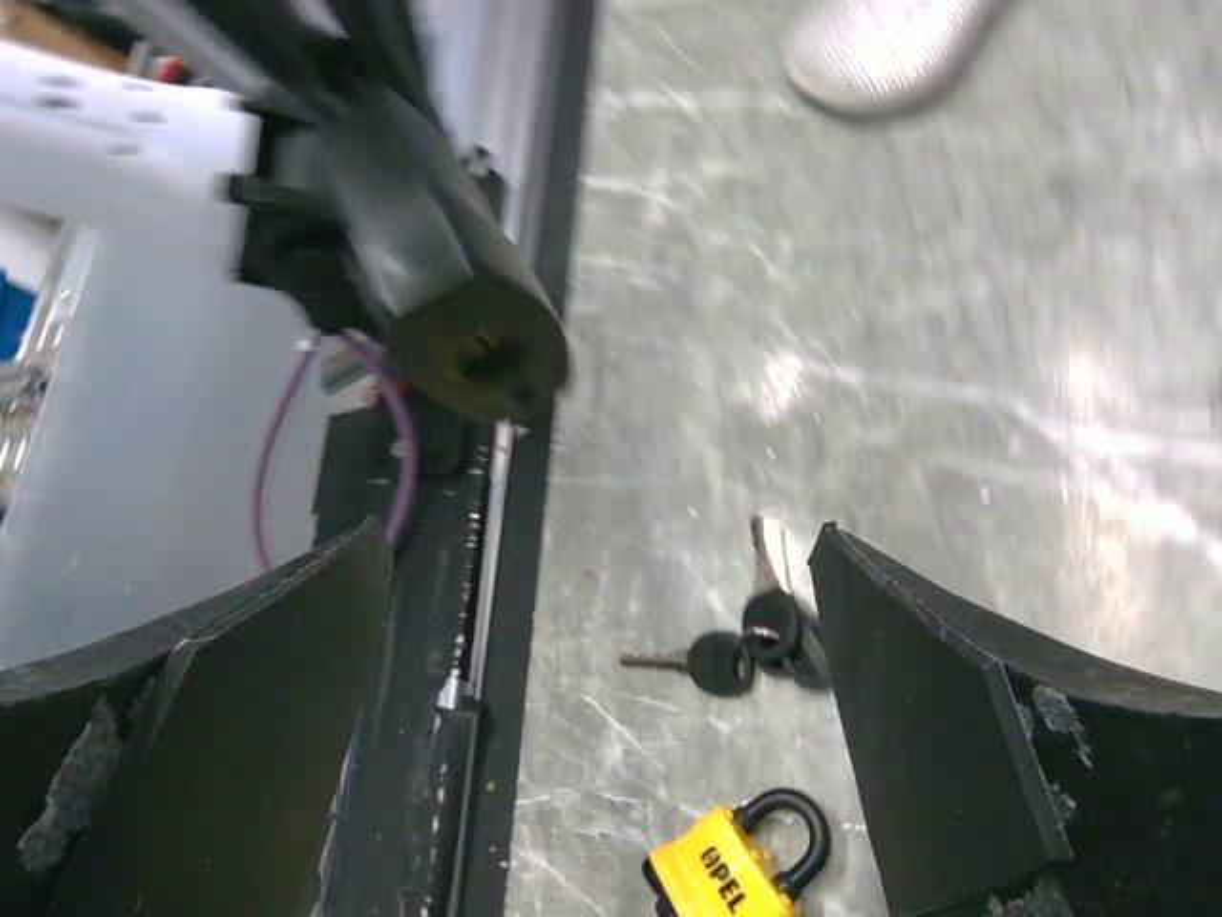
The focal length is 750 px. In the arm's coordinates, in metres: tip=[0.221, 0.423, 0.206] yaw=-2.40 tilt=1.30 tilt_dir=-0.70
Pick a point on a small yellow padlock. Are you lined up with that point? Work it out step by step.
Small yellow padlock: at (739, 862)
Spot straight below the gripper: (803, 657)
Error right in the image ≈ -0.027 m
Error up in the image ≈ -0.072 m
Image right, in the arm's axes = (cos(yaw), sin(yaw)) = (cos(-2.40), sin(-2.40)) = (-0.737, -0.675)
Image up, in the arm's axes = (-sin(yaw), cos(yaw)) = (0.675, -0.737)
Move = error right × image right + error up × image up = -0.027 × (-0.737, -0.675) + (-0.072) × (0.675, -0.737) = (-0.029, 0.071) m
Target = tip + move = (0.221, 0.423) + (-0.029, 0.071) = (0.192, 0.494) m
Length of the move = √((-0.029)² + 0.071²) = 0.077 m
Lined up (within 0.02 m)? 0.077 ≥ 0.02, so no
